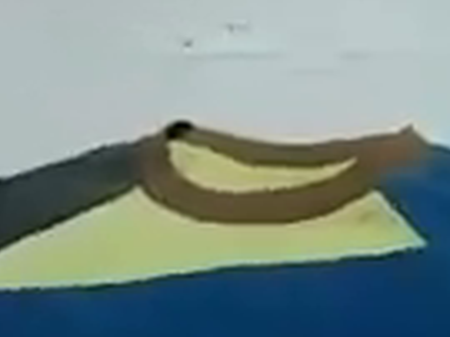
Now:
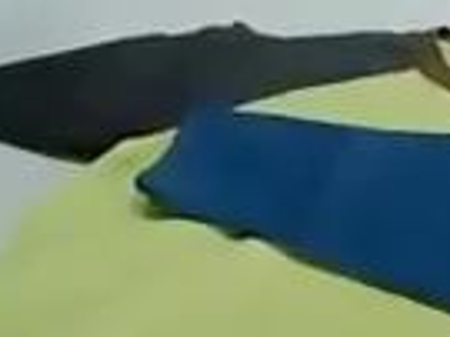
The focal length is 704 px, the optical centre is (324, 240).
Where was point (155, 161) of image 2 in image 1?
out of view
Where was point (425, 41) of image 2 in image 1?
[153, 147]
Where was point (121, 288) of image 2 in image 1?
out of view
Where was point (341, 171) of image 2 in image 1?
out of view
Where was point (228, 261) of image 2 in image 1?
out of view
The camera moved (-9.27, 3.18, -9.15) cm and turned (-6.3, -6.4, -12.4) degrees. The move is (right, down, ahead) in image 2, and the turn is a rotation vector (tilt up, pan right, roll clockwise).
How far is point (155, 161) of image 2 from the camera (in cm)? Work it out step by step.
In image 1: out of view, so can't triangulate
Estimated depth ≈ 36.5 cm
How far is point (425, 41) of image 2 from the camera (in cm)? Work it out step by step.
In image 1: (153, 147)
Lens distortion: too large to triangulate
Estimated depth ≈ 43.1 cm
